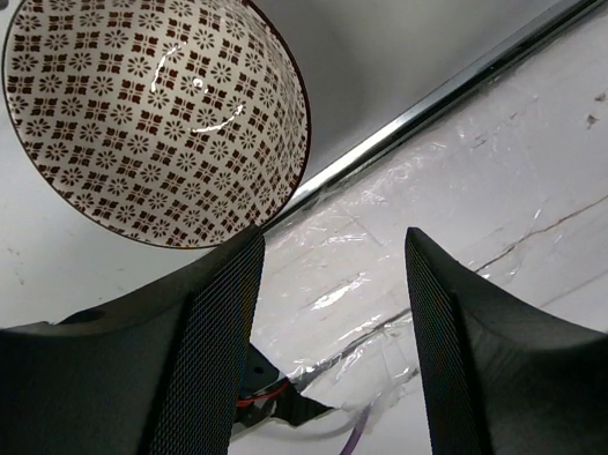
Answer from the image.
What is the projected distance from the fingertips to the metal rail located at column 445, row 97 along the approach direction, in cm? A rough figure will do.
9
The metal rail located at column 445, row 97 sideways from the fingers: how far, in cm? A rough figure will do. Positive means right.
5
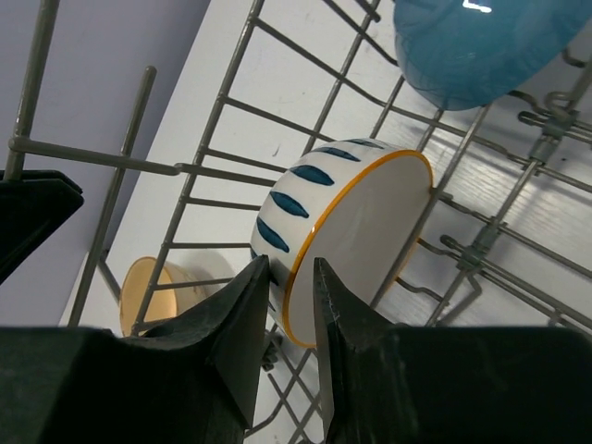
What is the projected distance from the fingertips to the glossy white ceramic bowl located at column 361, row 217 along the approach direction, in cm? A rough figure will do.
2
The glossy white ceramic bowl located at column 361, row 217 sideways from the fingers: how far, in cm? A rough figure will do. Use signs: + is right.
3
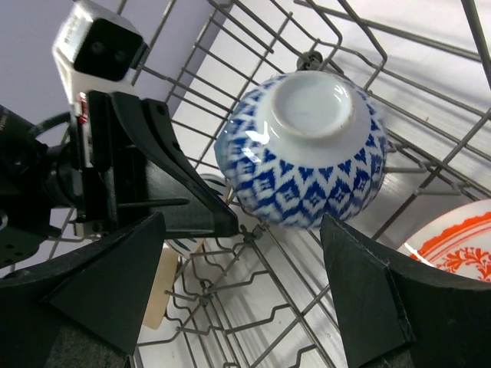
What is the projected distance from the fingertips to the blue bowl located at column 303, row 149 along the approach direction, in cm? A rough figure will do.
4
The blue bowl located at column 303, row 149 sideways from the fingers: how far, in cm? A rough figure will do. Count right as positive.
3
